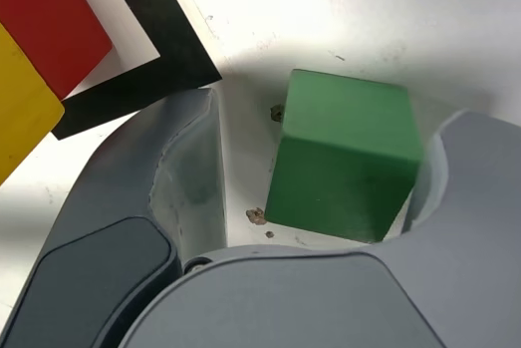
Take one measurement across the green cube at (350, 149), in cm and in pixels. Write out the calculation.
Physical span: about 5.4 cm
Opposite edges: (334, 235), (363, 80)
Apparent span = sqrt((363 - 334)^2 + (235 - 80)^2) = 158 px
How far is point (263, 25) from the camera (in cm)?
13.5
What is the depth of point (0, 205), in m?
0.251
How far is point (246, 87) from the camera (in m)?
0.152
